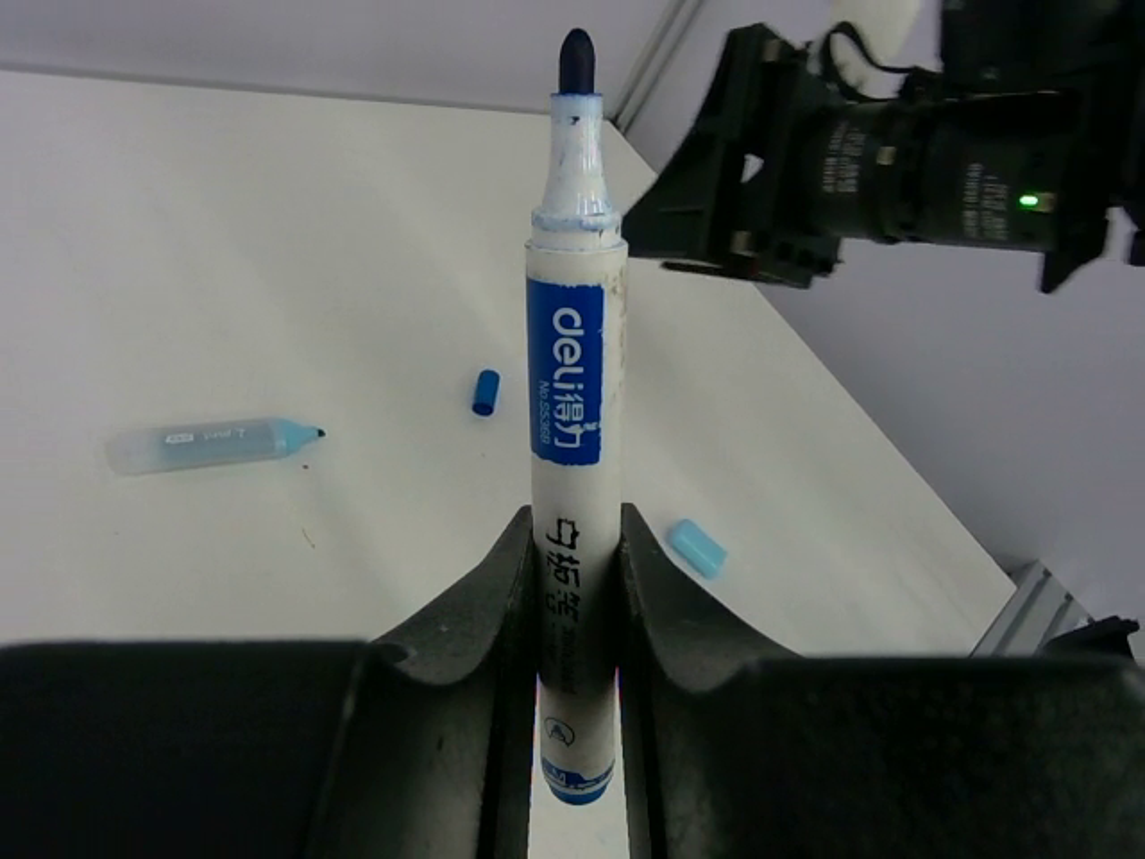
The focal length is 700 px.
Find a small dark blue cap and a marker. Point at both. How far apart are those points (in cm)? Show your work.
Small dark blue cap: pixel (487, 389), depth ~ 48.6 cm
Marker: pixel (578, 251), depth ~ 9.5 cm
Gap in the image plane ~ 6.5 cm
Depth gap = 48.6 - 9.5 = 39.1 cm
Total distance = sqrt(gap in the image plane**2 + depth gap**2) = sqrt(6.5**2 + 39.1**2) = 39.6 cm
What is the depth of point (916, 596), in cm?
59.4
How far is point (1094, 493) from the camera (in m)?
0.677
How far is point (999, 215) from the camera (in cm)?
25.4
